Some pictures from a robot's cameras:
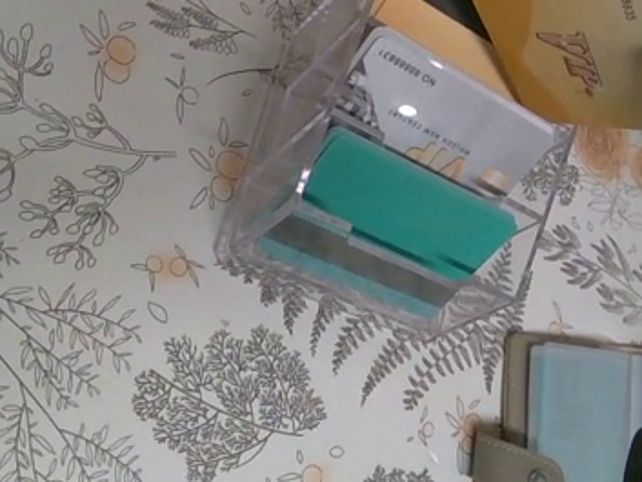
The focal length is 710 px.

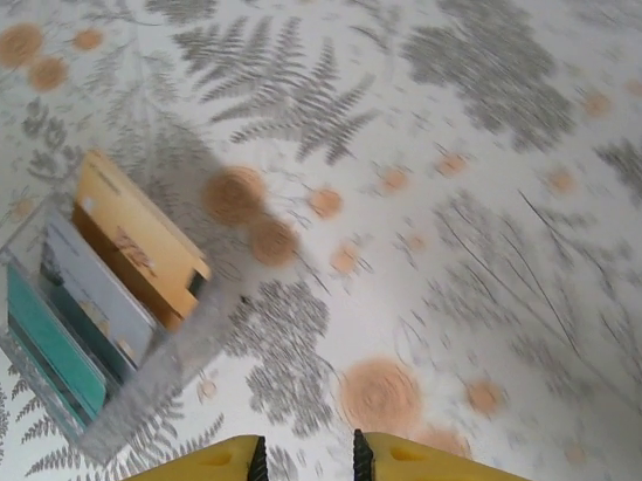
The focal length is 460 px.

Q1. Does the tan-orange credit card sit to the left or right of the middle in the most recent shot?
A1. left

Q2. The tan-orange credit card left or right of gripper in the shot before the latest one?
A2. right

